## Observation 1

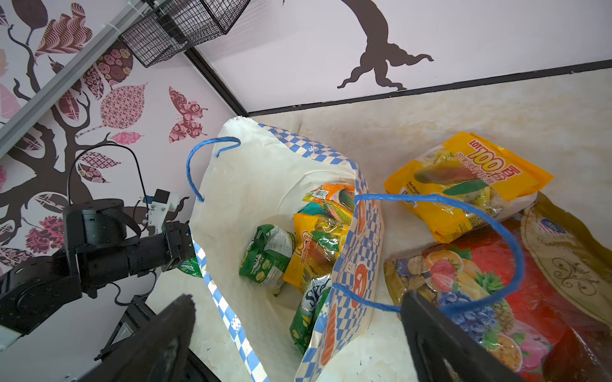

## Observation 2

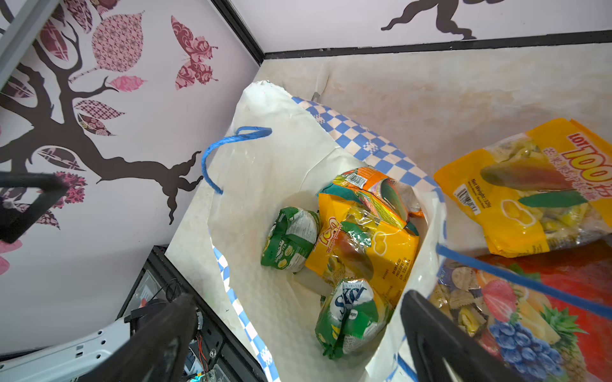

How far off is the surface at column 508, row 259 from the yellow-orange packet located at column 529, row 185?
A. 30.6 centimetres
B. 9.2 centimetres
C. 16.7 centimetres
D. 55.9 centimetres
B
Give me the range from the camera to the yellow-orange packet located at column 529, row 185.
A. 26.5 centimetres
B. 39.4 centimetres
A
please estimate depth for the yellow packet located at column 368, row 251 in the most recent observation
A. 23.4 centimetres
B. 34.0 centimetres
B
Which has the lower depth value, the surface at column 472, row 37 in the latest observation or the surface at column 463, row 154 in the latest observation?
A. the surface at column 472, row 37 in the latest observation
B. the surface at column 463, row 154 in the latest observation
B
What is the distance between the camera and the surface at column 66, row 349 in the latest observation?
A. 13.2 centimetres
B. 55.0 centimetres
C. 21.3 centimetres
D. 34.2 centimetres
D
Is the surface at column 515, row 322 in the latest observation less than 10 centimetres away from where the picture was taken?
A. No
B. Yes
A
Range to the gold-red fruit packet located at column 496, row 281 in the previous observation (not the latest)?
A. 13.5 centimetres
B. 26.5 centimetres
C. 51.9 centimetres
B
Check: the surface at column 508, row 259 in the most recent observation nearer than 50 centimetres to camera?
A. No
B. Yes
B
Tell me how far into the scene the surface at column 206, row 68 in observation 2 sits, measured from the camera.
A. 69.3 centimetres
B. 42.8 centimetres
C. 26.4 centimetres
A
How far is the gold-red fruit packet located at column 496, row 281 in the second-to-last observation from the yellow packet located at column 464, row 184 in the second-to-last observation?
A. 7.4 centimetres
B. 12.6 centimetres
B
